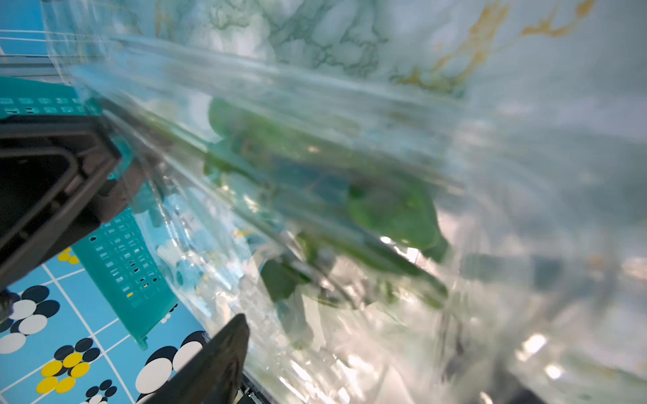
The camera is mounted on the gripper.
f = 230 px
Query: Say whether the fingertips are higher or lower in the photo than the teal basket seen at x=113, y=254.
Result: lower
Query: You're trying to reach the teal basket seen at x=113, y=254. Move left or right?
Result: left
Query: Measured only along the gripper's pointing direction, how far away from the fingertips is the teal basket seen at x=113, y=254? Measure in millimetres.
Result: 147 mm
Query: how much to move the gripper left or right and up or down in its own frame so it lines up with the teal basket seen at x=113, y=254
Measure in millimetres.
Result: 265 mm left, 88 mm down
